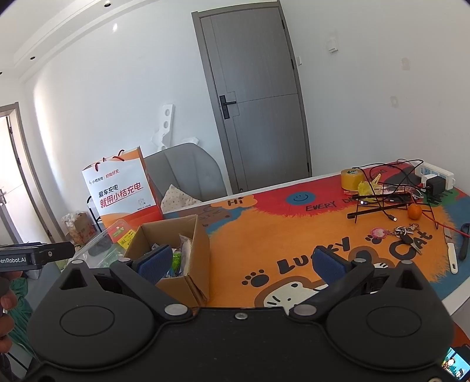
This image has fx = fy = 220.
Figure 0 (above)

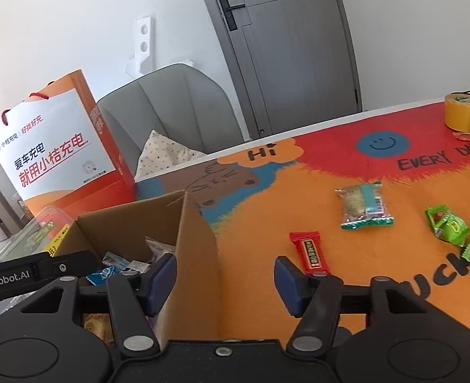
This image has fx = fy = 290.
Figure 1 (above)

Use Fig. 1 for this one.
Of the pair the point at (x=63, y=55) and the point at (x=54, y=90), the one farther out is the point at (x=63, y=55).
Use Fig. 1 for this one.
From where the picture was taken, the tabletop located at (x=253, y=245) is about 0.35 m away.
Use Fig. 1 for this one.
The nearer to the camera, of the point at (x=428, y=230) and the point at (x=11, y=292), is the point at (x=11, y=292).
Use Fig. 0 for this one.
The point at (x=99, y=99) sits 1.79 m from the camera.
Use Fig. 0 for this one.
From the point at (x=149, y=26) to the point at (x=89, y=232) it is 2.47 m.
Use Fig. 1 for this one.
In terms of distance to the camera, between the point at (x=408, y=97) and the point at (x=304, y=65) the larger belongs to the point at (x=304, y=65).
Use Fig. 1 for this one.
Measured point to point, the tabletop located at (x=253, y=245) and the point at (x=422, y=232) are 0.21 m apart.
